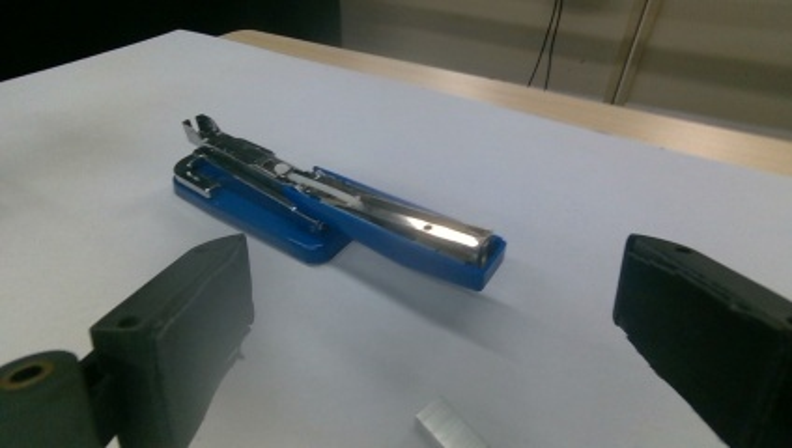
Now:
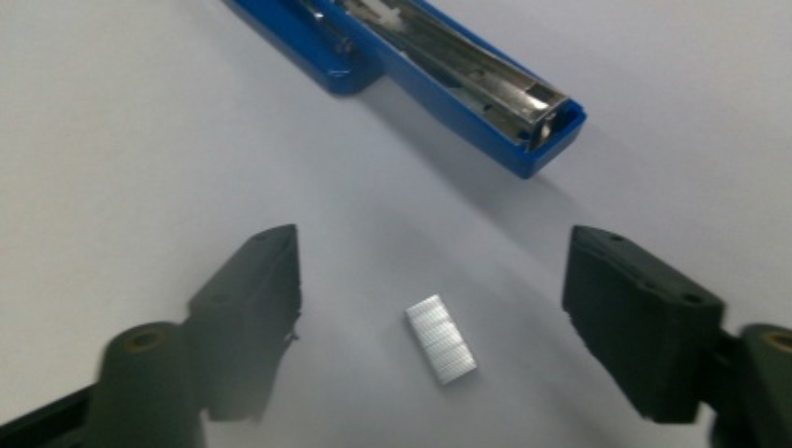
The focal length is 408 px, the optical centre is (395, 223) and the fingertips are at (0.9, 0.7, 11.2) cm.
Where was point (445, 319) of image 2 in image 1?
[451, 414]
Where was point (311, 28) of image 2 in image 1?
[285, 218]
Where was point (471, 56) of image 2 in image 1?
[419, 217]
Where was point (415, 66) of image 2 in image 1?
[381, 228]
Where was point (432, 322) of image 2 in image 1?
[440, 419]
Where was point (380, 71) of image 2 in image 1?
[349, 239]
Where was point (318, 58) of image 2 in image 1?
[294, 238]
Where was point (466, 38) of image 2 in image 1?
[411, 207]
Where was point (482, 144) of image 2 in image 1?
[441, 275]
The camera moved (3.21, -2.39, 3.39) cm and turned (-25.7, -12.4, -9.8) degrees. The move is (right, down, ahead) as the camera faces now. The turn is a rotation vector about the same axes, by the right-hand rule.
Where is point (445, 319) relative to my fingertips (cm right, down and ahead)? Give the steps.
Same point in image 1: (451, 414)
Lens distortion: small
With the camera's turn undone = (451, 414) rotated by (25.7, 12.4, 9.8) degrees = (518, 236)
Disparity in y = 236 − 319 = -83 px
Pixels from centre = 236 − 223 = 13 px
Depth = (focal length × move down − pixels from centre × move ahead) ÷ disparity = (408 × (-2.39) − 13 × 3.39) ÷ (-83) = (-975.12 − 44.07) ÷ (-83) = -1019.19 ÷ (-83) = 12.3 cm
Right of the camera = (x − centre x) × depth ÷ focal length = (445 − 395) × 12.3 ÷ 408 = 1.5 cm
Down from the camera = (y − centre y) × depth ÷ focal length = (319 − 223) × 12.3 ÷ 408 = 2.9 cm
From the fingertips = (right, down, depth) − fingertips = (1.5, 2.9, 12.3) − (0.9, 0.7, 11.2) = (0.6, 2.2, 1.1) cm
Between the fingers? no
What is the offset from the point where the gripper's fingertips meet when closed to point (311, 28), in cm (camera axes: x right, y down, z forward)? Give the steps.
Same point in image 1: (285, 218)
Lens distortion: small
With the camera's turn undone = (285, 218) rotated by (25.7, 12.4, 9.8) degrees = (389, 11)
Disparity in x = 389 − 311 = 78 px
Pixels from centre = 389 − 395 = -6 px
Depth = (focal length × move right − pixels from centre × move ahead) ÷ disparity = (408 × 3.21 − (-6) × 3.39) ÷ 78 = (1309.68 − (-20.34)) ÷ 78 = 1330.02 ÷ 78 = 17.1 cm
Right of the camera = (x − centre x) × depth ÷ focal length = (311 − 395) × 17.1 ÷ 408 = -3.5 cm
Down from the camera = (y − centre y) × depth ÷ focal length = (28 − 223) × 17.1 ÷ 408 = -8.2 cm
From the fingertips = (right, down, depth) − fingertips = (-3.5, -8.2, 17.1) − (0.9, 0.7, 11.2) = (-4.4, -8.9, 5.9) cm
Between the fingers? no
